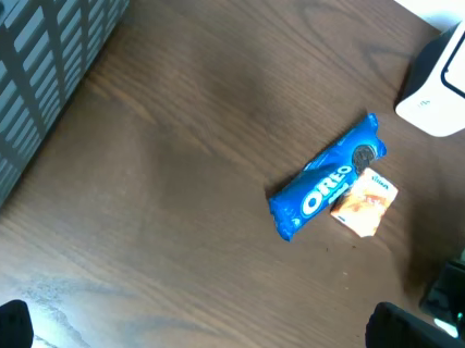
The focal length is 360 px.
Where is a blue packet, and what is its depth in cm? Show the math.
Pixel: (331, 172)
Endpoints: (314, 160), (342, 192)
Span in pixels = √((342 - 314)² + (192 - 160)²) = 43 px
Real span ≈ 5.4 cm
Depth = focal length × real span / span in pixels = 360 × 5.4 / 43 = 45.2 cm
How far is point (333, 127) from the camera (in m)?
0.463
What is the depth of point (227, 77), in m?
0.436
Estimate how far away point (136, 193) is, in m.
0.393
